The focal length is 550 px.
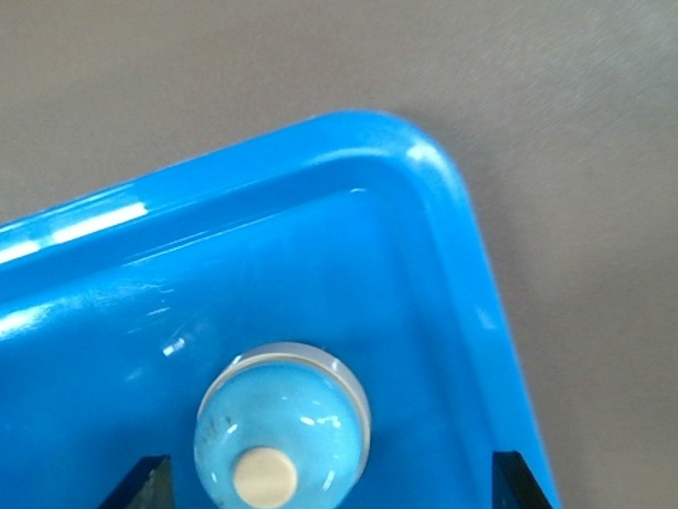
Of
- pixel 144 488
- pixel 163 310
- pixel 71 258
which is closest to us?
pixel 144 488

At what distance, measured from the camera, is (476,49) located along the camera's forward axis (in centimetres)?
19.1

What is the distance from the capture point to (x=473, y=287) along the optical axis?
16.7cm

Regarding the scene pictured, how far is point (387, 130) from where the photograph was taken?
161 millimetres

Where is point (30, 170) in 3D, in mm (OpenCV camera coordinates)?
(-116, -32, 211)

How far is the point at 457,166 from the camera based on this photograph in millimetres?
195

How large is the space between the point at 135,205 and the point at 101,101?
60 millimetres

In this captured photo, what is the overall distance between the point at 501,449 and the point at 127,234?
0.140 m

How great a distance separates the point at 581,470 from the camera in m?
0.203

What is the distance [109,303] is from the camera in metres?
0.211

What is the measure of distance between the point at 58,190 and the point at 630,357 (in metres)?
0.225

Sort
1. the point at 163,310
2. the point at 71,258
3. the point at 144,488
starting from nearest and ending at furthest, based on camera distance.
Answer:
1. the point at 144,488
2. the point at 71,258
3. the point at 163,310

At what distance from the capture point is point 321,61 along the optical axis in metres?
0.196

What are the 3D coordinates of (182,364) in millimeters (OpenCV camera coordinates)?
(-60, 42, 211)

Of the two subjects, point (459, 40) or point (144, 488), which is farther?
point (459, 40)

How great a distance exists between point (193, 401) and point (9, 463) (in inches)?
3.20

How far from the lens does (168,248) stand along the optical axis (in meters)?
0.205

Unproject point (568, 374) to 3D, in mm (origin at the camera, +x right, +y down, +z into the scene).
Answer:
(87, 45, 200)

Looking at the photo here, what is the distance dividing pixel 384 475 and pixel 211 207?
12.1cm

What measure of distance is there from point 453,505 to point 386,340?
2.81 inches

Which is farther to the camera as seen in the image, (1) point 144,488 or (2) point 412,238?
(2) point 412,238

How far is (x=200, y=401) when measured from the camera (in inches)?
8.37
